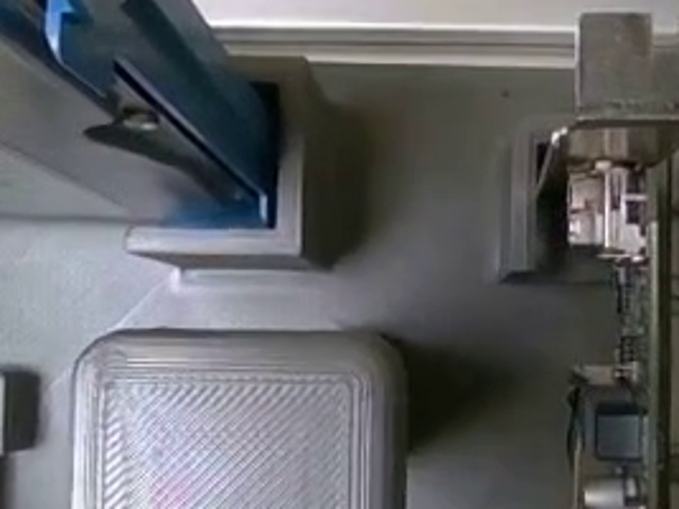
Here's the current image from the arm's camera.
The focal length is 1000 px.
depth of the spot at pixel <560, 342>
No need to be exact. Answer in a sentence. -> The z-distance from the camera to the spot at pixel <560, 342> is 22 centimeters.
please estimate depth for the grey holder at <311, 187>
No need to be exact. Answer in a sentence. -> In this image, the depth of the grey holder at <311, 187> is roughly 20 centimeters.
Find the distance between the spot at pixel <214, 291> and the camera. No need to be exact. Answer in a sentence. -> The distance between the lens and the spot at pixel <214, 291> is 23 centimeters.
The spot at pixel <275, 136> and the spot at pixel <102, 69>: which is further from the camera? Answer in a sentence. -> Of the spot at pixel <275, 136> and the spot at pixel <102, 69>, the one with the larger depth is the spot at pixel <275, 136>.
Depth to the spot at pixel <181, 16>, please. No need to be exact. Answer in a sentence. -> In camera coordinates, the spot at pixel <181, 16> has a depth of 14 centimeters.
What distance separates the spot at pixel <484, 283> from the camera? No need to be exact. Answer in a sentence. -> From the viewpoint of this photo, the spot at pixel <484, 283> is 23 centimeters away.
Need depth of the spot at pixel <639, 472> from the camera. No need to be exact. Answer in a sentence. -> The spot at pixel <639, 472> is at a depth of 15 centimeters.
